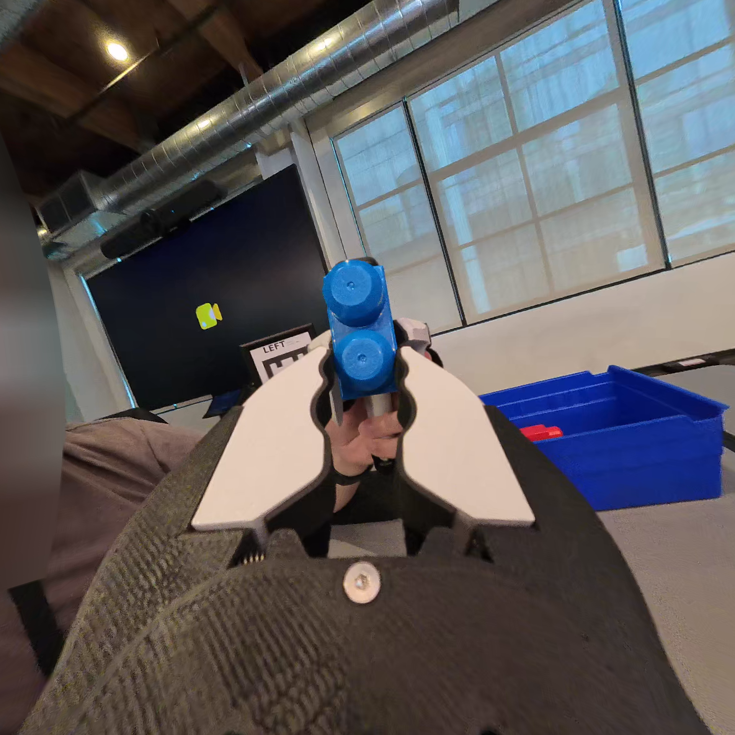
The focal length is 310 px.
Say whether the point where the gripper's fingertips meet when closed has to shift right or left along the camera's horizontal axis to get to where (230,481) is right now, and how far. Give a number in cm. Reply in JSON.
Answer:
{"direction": "left", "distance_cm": 3.0}

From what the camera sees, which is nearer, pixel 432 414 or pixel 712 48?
pixel 432 414

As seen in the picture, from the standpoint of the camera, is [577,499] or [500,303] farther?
[500,303]

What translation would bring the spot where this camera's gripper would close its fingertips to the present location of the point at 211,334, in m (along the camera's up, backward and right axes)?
(0.184, -1.626, -0.892)

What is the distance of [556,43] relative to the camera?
2342 mm

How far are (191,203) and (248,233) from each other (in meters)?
0.30

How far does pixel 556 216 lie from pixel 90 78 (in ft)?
12.31

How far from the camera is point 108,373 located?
3579mm

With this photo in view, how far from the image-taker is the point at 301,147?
2.63 metres

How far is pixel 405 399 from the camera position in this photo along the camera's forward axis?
0.10m

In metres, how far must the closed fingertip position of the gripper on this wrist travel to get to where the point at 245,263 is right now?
1.71

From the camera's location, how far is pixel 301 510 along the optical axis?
69 millimetres

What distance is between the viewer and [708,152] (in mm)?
2215

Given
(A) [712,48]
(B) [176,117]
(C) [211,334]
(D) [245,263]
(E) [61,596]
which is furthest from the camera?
(B) [176,117]

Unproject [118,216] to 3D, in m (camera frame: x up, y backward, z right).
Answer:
(1.410, -2.880, -2.326)

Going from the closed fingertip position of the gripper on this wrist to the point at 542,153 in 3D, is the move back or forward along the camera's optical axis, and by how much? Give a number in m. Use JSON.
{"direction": "forward", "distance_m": 2.346}

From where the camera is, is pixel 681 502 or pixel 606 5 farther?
pixel 606 5

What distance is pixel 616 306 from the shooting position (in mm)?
2467

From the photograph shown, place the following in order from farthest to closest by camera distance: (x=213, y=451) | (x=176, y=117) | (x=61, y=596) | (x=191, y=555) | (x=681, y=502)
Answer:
(x=176, y=117) > (x=681, y=502) > (x=61, y=596) > (x=213, y=451) > (x=191, y=555)

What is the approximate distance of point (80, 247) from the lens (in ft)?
10.62

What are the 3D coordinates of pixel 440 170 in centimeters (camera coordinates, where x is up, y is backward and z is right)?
(173.3, -270.8, 63.7)

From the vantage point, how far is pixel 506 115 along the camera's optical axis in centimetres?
251.1

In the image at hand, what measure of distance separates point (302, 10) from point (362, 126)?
820 millimetres

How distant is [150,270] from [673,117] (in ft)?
12.24

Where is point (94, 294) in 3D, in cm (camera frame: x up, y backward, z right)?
(46.3, -195.7, -173.1)

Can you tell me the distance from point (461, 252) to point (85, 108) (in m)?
3.04

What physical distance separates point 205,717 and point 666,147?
11.720ft
